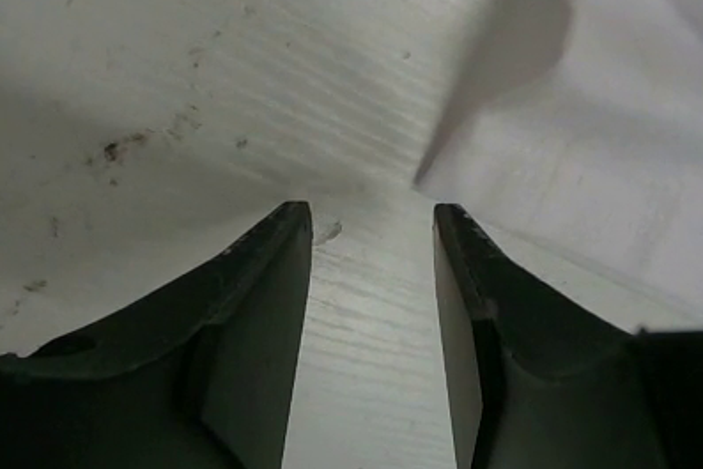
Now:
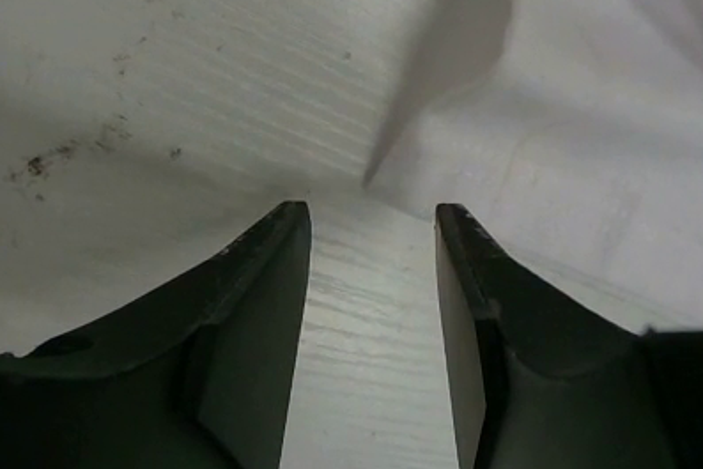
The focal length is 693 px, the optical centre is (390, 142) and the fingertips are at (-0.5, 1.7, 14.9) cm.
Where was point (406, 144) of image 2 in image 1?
[460, 141]
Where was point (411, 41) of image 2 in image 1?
[468, 42]
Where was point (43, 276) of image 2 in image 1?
[112, 258]
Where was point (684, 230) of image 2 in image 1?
out of view
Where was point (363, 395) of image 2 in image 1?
[404, 384]
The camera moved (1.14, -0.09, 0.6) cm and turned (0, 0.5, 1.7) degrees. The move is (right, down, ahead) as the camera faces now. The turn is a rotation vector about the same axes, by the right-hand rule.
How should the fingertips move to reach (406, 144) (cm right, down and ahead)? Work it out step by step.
In image 1: (460, 141)
Lens distortion: small
With the camera's turn undone = (460, 141) rotated by (0, -0.5, -1.7) degrees = (454, 139)
Shift in x = 454 - 406 = 48 px
Pixels from centre = 454 - 390 = 64 px
Depth = (focal length · move right - pixels from centre · move ahead) / shift = (693 · 1.14 - 64 · 0.6) / 48 = (790.02 - 38.4) / 48 = 751.62 / 48 = 15.7 cm
Right of the camera = (x - centre x) · depth / focal length = (406 - 390) · 15.7 / 693 = 0.4 cm
Down from the camera = (y - centre y) · depth / focal length = (144 - 142) · 15.7 / 693 = 0.0 cm
Offset = (right, down, depth) - fingertips = (0.4, 0.0, 15.7) - (-0.5, 1.7, 14.9) = (0.9, -1.7, 0.8) cm
Is that point where the fingertips would close? no
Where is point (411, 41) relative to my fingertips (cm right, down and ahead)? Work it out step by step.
In image 1: (468, 42)
Lens distortion: small
With the camera's turn undone = (468, 42) rotated by (0, -0.5, -1.7) degrees = (459, 40)
Shift in x = 459 - 411 = 48 px
Pixels from centre = 459 - 390 = 69 px
Depth = (focal length · move right - pixels from centre · move ahead) / shift = (693 · 1.14 - 69 · 0.6) / 48 = (790.02 - 41.4) / 48 = 748.62 / 48 = 15.6 cm
Right of the camera = (x - centre x) · depth / focal length = (411 - 390) · 15.6 / 693 = 0.5 cm
Down from the camera = (y - centre y) · depth / focal length = (41 - 142) · 15.6 / 693 = -2.3 cm
Offset = (right, down, depth) - fingertips = (0.5, -2.3, 15.6) - (-0.5, 1.7, 14.9) = (1.0, -4.0, 0.7) cm
Is that point where the fingertips would close? no
